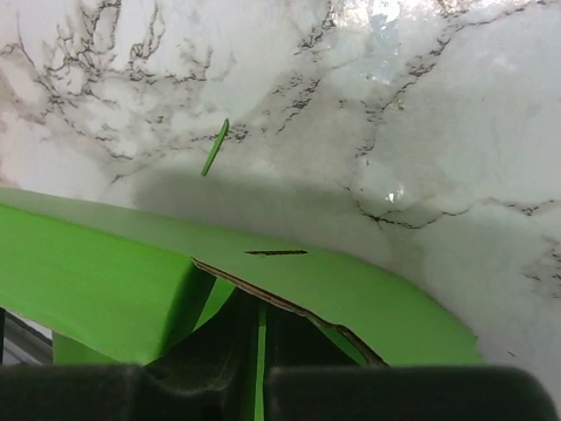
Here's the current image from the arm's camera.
Question: Compare the depth of the point at (123, 75) and the point at (362, 69). Which is farther?
Answer: point at (123, 75)

Question: Compare the depth of the point at (478, 95) and the point at (44, 38). Which is farther?
Answer: point at (44, 38)

Question: From the camera, how far is the point at (338, 233), in inches?
Answer: 6.2

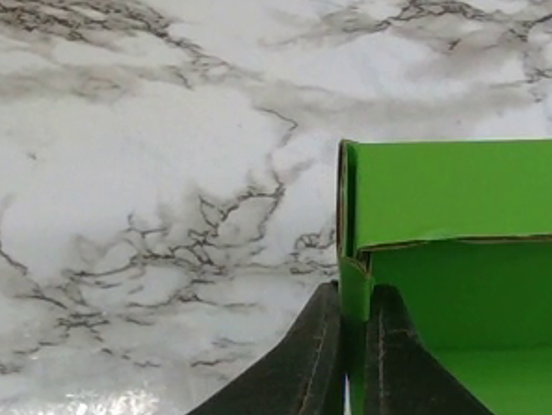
Question: Compare the depth of the point at (30, 358) and the point at (93, 67). Which is farther?
Answer: point at (93, 67)

Question: From the camera, how far is the point at (32, 10), in inches?
Answer: 11.2

